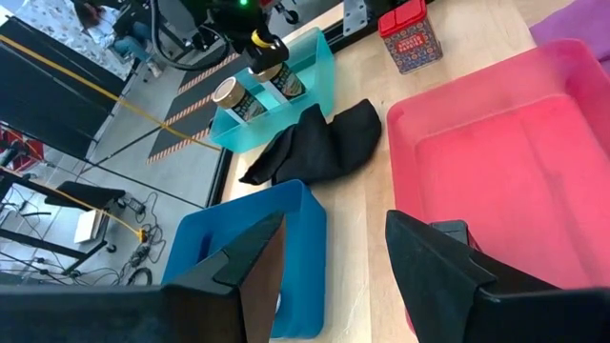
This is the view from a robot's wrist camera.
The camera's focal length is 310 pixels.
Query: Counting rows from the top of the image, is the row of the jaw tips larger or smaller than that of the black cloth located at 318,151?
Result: larger
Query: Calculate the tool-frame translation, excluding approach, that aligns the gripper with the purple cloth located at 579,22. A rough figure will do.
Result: right by 28 cm; up by 10 cm
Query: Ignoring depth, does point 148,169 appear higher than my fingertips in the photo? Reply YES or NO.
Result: YES
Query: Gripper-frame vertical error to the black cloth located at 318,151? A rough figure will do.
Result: down by 6 cm
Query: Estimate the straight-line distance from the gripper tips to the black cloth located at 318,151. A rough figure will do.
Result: 32 cm
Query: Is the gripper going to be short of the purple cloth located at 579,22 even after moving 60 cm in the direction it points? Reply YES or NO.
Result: NO
